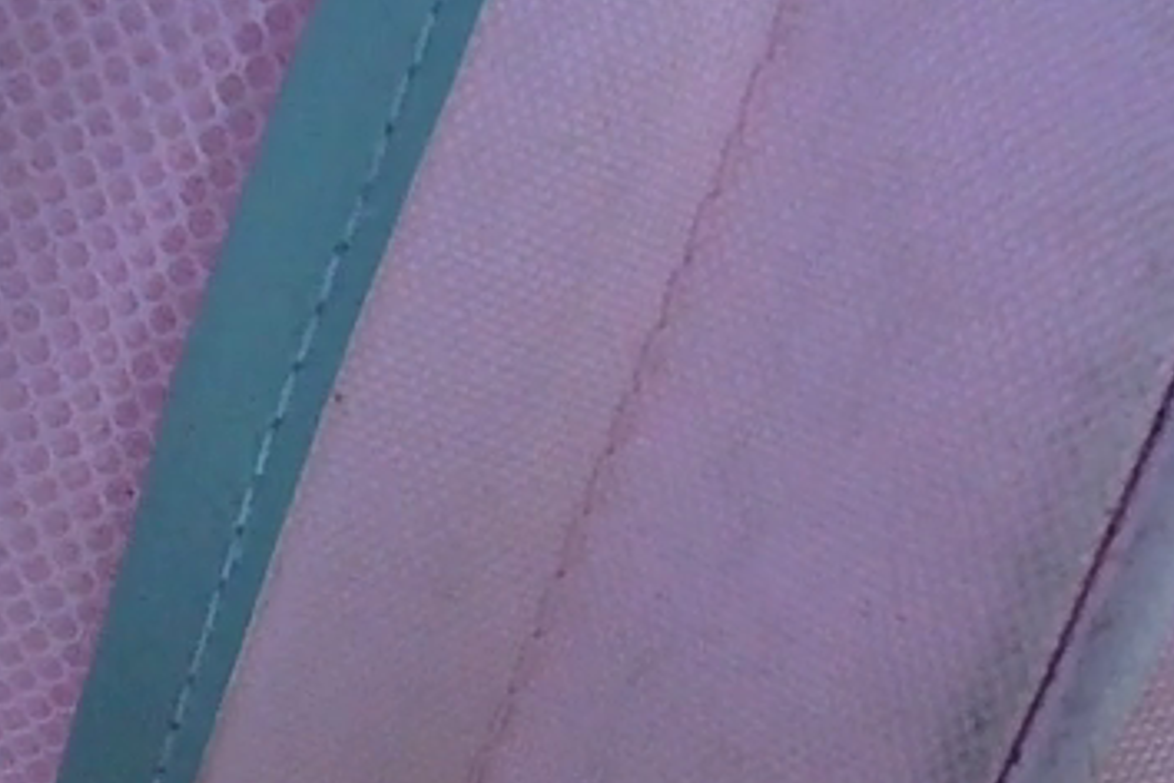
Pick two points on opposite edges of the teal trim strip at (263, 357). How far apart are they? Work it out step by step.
Real size ≈ 1.0 cm
Edge pixels: (193, 331), (333, 383)
Size in the image = √((333 − 193)² + (383 − 331)²) = 149 px
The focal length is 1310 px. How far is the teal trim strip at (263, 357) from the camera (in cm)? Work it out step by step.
Distance = focal length × real size / size in the image = 1310 × 1.0 / 149 = 8.8 cm
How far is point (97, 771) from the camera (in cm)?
9.4
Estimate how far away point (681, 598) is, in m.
0.090
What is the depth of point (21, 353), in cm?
8.8
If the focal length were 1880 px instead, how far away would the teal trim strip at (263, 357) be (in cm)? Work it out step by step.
Distance = focal length × real size / size in the image = 1880 × 1.0 / 149 = 12.6 cm
